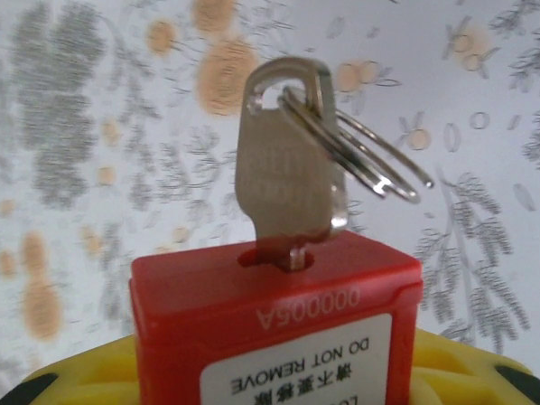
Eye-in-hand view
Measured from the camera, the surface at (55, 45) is 0.25 m away.
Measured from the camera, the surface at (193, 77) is 0.20 m away.
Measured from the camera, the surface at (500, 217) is 0.13 m away.
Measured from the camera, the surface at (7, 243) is 0.28 m away.
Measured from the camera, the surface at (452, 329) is 0.14 m away.
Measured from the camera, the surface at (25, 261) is 0.27 m away.
